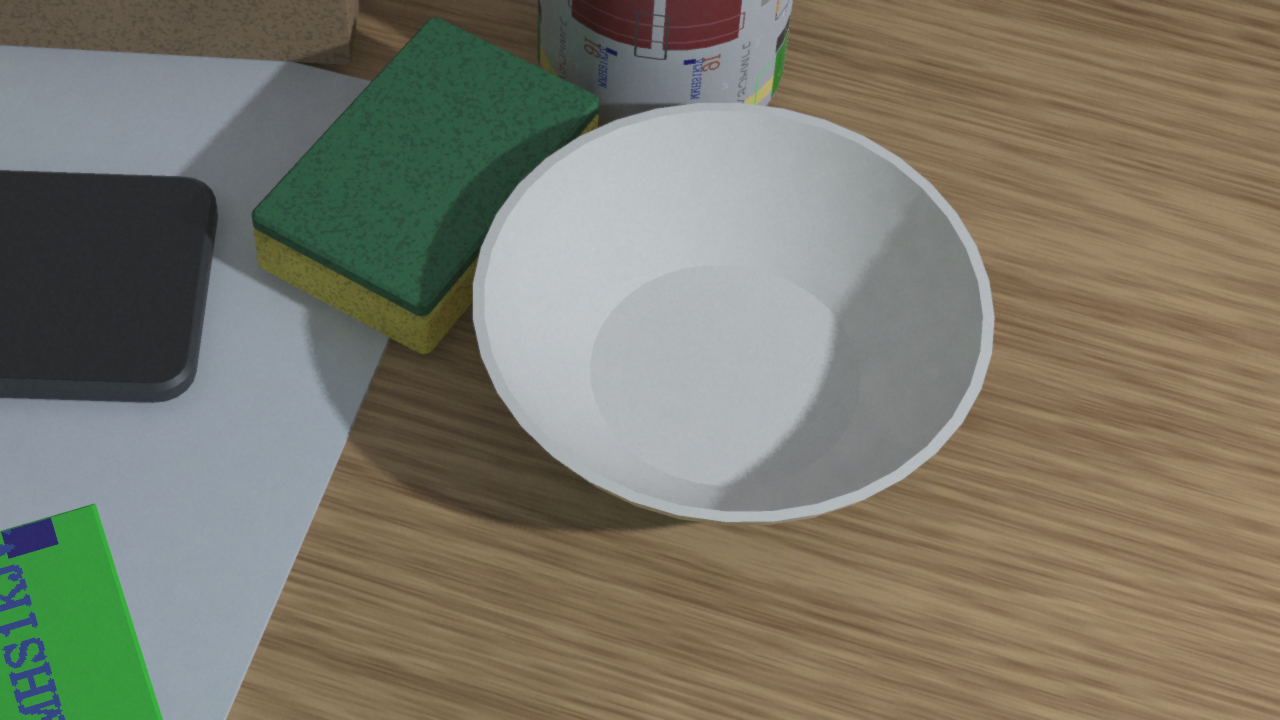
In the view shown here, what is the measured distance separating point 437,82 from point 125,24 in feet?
0.321

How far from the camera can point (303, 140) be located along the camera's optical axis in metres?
0.739

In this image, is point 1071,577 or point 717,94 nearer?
point 1071,577

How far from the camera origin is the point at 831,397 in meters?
0.692

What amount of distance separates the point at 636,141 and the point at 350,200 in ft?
0.263

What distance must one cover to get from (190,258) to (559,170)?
10.5cm

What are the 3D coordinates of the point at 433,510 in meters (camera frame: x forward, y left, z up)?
(0.671, 0.054, -0.040)

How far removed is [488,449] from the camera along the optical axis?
682mm

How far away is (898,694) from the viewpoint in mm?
645

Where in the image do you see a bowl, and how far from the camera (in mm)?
(733, 313), 707 mm

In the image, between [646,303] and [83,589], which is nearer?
[83,589]

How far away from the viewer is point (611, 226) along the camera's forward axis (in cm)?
70.8

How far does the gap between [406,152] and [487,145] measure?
23 mm

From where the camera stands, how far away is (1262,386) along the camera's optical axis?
2.313ft

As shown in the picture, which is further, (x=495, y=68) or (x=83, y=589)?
(x=495, y=68)

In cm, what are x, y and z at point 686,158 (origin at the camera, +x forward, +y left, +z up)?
(71.1, -1.3, 5.6)

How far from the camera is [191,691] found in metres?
0.635

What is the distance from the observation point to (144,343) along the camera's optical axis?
0.685 metres
